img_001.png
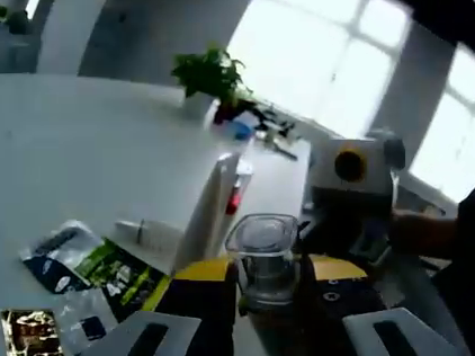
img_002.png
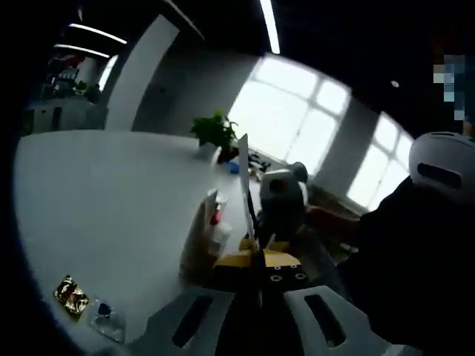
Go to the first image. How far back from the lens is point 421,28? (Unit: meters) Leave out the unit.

1.6

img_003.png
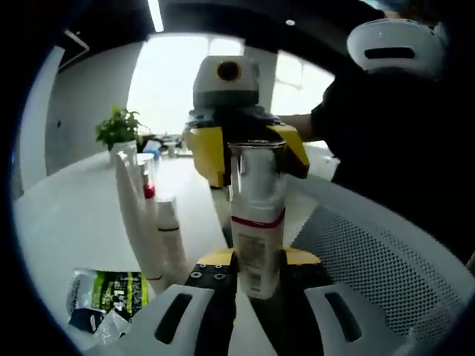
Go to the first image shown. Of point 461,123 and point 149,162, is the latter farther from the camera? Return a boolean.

False

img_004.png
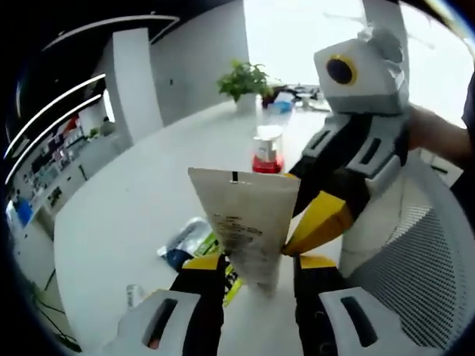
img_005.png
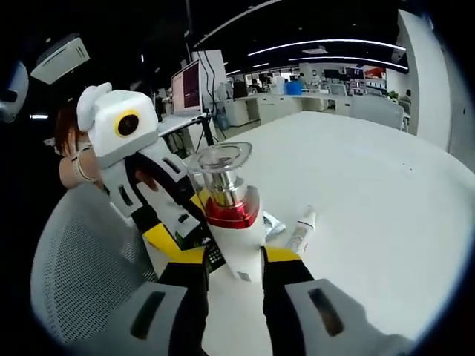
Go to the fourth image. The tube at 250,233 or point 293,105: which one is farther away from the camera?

point 293,105

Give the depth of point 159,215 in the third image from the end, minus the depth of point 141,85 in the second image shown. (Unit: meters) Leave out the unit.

-1.6

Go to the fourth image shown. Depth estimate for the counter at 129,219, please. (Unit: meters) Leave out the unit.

0.3

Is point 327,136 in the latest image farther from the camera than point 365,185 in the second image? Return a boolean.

False

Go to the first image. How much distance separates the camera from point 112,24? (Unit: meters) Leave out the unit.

2.3

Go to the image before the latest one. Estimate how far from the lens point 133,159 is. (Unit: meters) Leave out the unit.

0.7

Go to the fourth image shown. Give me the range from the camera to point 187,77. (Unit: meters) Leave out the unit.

2.4

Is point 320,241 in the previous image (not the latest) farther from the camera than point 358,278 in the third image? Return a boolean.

False

